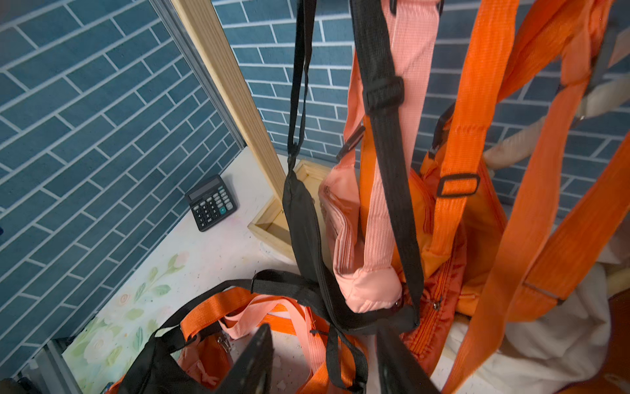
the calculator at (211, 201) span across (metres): 0.118
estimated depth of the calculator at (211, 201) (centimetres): 65.5
